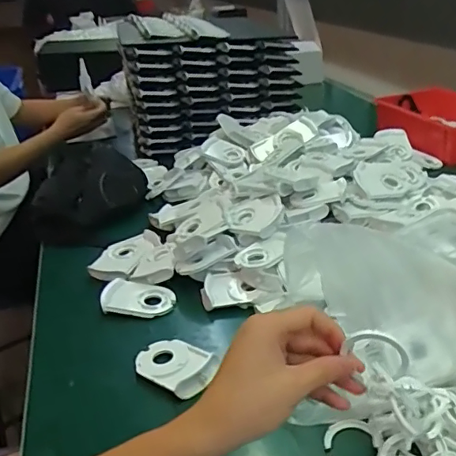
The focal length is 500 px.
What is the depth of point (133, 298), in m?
0.600
